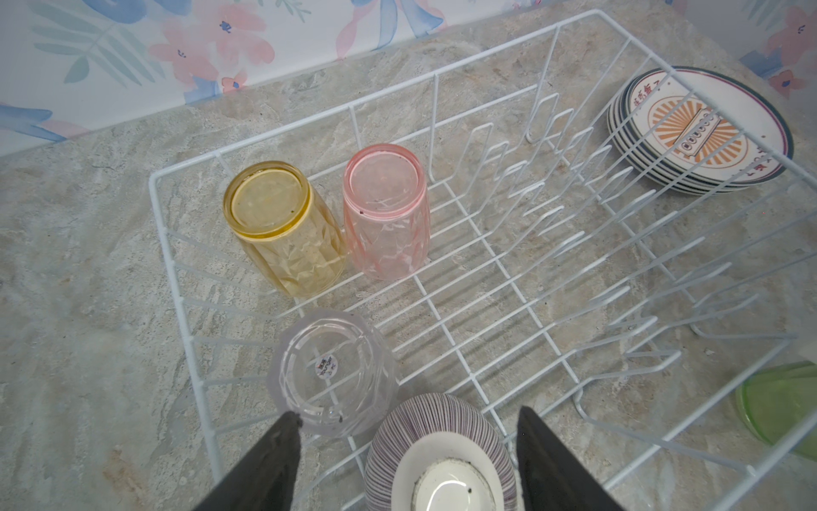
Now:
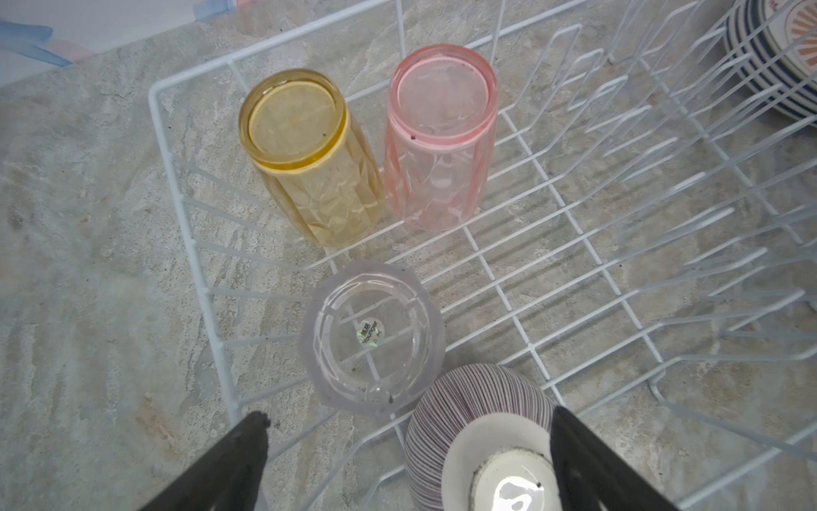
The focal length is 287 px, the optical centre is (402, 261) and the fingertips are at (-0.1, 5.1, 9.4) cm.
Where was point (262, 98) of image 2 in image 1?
[242, 182]
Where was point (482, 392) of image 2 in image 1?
[427, 416]
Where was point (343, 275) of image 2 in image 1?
[305, 321]
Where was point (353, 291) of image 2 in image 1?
[314, 333]
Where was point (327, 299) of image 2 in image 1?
[291, 341]
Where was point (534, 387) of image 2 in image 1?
[471, 409]
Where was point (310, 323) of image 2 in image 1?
[277, 363]
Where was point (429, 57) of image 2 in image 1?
[373, 152]
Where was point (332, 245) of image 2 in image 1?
[302, 295]
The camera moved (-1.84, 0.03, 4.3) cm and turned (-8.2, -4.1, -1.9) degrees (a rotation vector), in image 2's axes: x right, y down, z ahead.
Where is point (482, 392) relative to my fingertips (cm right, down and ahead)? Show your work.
Match in image 1: (427, 416)
Lens distortion: small
Without the rotation = (427, 416) rotated by (8.2, 4.1, 1.9) degrees = (441, 368)
Parallax in x = 441 − 482 = -41 px
Pixels from centre = 441 − 402 = 39 px
Depth = (focal length × move right − pixels from centre × move ahead) ÷ parallax = (287 × (-1.84) − 39 × 4.3) ÷ (-41) = (-528.08 − 167.7) ÷ (-41) = -695.78 ÷ (-41) = 17.0 cm
Right of the camera ≈ 4.8 cm
Down from the camera ≈ 7.2 cm
Offset = (right, down, depth) − fingertips = (4.8, 7.2, 17.0) − (-0.1, 5.1, 9.4) = (4.9, 2.1, 7.6) cm
Would closing now pinch that exact spot? no
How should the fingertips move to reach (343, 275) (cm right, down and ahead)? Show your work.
Match in image 1: (305, 321)
Lens distortion: small
Without the rotation = (305, 321) rotated by (8.2, 4.1, 1.9) degrees = (328, 276)
Parallax in x = 328 − 343 = -15 px
Pixels from centre = 328 − 402 = -74 px
Depth = (focal length × move right − pixels from centre × move ahead) ÷ parallax = (287 × (-1.84) − (-74) × 4.3) ÷ (-15) = (-528.08 − (-318.2)) ÷ (-15) = -209.88 ÷ (-15) = 14.0 cm
Right of the camera = (x − centre x) × depth ÷ focal length = (343 − 402) × 14.0 ÷ 287 = -2.9 cm
Down from the camera = (y − centre y) × depth ÷ focal length = (275 − 261) × 14.0 ÷ 287 = 0.7 cm
Offset = (right, down, depth) − fingertips = (-2.9, 0.7, 14.0) − (-0.1, 5.1, 9.4) = (-2.8, -4.4, 4.6) cm
Would closing now pinch that exact spot? no
